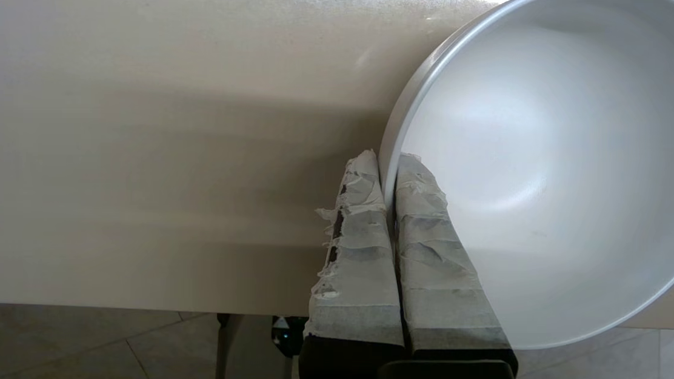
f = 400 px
The camera is separated from the point at <130, 85> by 15.7 centimetres.
The distance separating the point at <302, 270> and the point at <672, 341> is roughly 201.3 centimetres.
The camera's distance to the point at <672, 341> comes out to 153.2 centimetres.
For the point at <230, 216> versus the point at <634, 359>, closer to the camera is the point at <230, 216>.
The point at <302, 270> has a depth from the camera of 19.0 centimetres.
From the lens, the point at <21, 185> is about 16.4 centimetres away.
The depth of the point at <354, 147> is 17.4 centimetres.
